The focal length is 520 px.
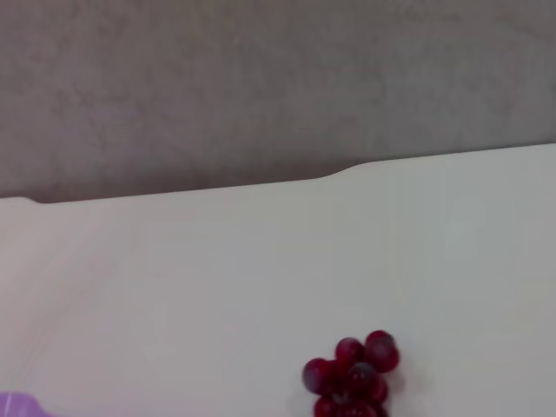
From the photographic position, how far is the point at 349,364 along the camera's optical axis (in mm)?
274

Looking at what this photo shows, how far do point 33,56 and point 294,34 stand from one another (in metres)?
0.266

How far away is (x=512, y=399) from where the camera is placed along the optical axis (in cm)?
26.5

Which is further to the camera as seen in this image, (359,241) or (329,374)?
(359,241)

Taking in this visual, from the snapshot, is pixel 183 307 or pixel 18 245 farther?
pixel 18 245

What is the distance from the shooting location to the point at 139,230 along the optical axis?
48.5 centimetres

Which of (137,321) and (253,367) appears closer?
(253,367)

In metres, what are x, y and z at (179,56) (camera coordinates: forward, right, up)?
(0.499, -0.099, 0.145)

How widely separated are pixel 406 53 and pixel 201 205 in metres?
0.233

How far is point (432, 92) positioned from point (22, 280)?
391mm

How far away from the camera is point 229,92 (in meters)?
0.509

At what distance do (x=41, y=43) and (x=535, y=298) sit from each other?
489mm

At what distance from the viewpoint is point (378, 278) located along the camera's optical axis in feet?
1.196

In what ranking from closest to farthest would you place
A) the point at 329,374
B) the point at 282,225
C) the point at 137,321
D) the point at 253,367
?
the point at 329,374 → the point at 253,367 → the point at 137,321 → the point at 282,225

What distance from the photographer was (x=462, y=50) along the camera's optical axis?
454mm

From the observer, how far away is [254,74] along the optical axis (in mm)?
495

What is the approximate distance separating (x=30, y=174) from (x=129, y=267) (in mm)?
257

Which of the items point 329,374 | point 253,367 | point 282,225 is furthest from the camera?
point 282,225

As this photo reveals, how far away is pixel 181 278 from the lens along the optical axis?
407 mm

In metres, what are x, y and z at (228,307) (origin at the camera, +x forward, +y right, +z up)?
(0.366, -0.039, -0.068)

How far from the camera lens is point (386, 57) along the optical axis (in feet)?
1.531

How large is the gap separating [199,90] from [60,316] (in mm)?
244

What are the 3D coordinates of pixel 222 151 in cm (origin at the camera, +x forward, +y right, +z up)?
(54.7, -6.4, 6.1)
